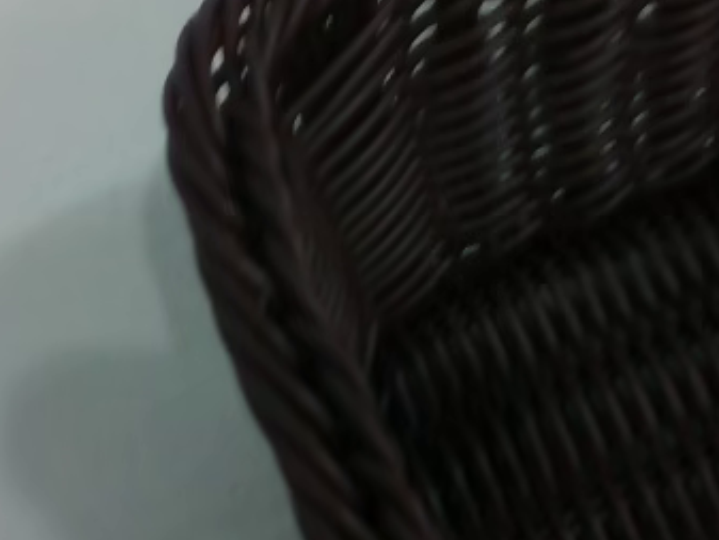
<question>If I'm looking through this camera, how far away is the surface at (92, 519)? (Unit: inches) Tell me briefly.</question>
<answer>Around 12.6 in.</answer>
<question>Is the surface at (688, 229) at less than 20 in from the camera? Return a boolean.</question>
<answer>true</answer>
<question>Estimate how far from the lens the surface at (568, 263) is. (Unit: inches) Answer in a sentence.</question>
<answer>That's 13.7 in.</answer>
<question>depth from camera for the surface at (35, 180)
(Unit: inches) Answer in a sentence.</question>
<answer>It's roughly 14.0 in from the lens.</answer>
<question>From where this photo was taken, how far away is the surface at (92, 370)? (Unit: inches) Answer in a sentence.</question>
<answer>I'd say 13.2 in.</answer>
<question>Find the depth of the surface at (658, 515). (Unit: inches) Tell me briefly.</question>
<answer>About 12.6 in from the camera.</answer>
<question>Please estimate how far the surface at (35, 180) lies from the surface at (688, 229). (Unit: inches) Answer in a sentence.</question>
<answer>It's about 6.9 in.</answer>
